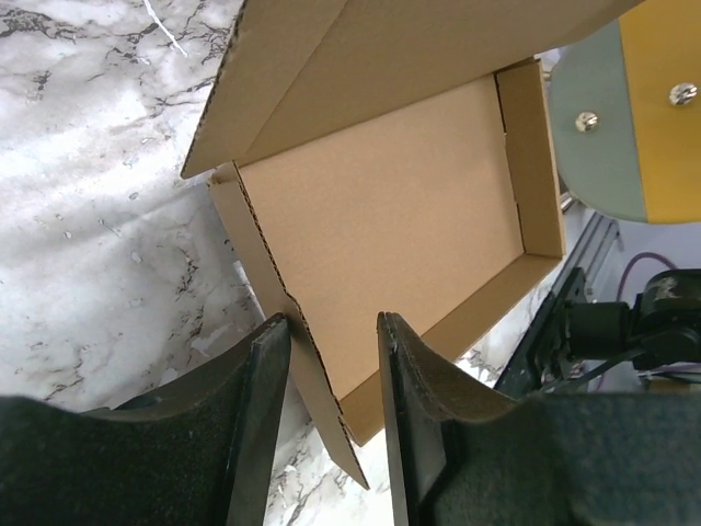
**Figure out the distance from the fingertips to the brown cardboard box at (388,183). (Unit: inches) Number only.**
4.1

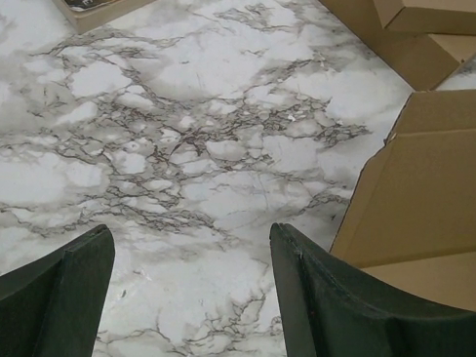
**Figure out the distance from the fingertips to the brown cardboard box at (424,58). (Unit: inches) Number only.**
15.4

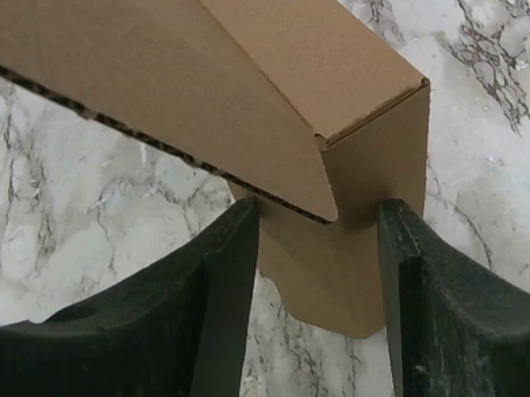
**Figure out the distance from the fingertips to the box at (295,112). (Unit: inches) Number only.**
1.4

